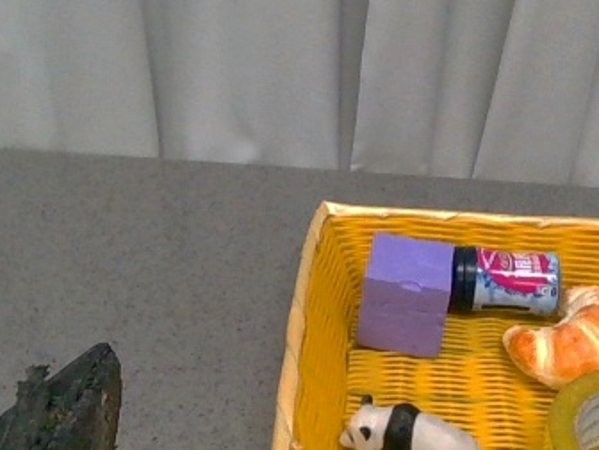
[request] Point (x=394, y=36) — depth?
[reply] 63.4 centimetres
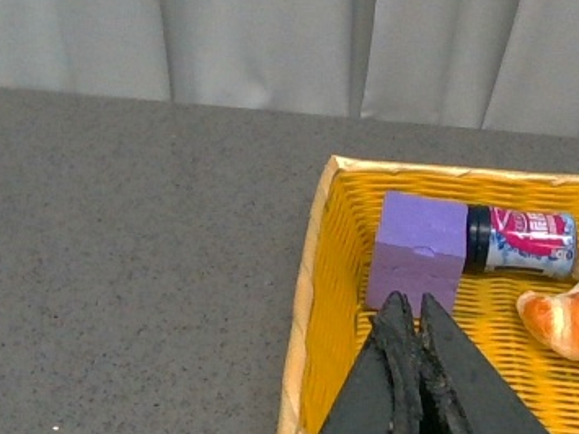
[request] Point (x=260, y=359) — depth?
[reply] 42.0 centimetres
